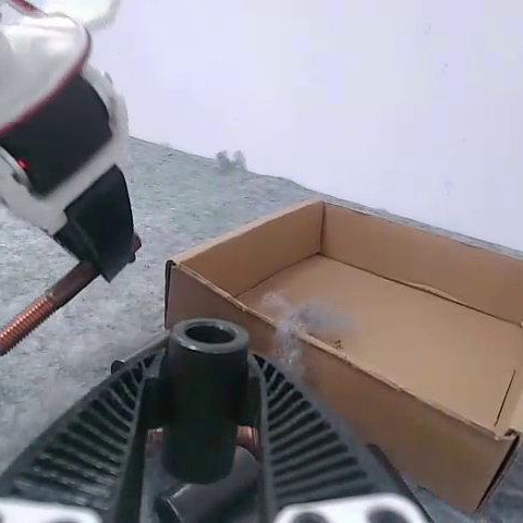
> Estimate the actual length of the sleeve. Use cm.
About 3.7 centimeters.
> What's the minimum gripper opening that fits around the sleeve? Use cm.
About 1.8 centimeters.
> What's the depth of the sleeve in this frame? Use cm.
About 10.7 centimeters.
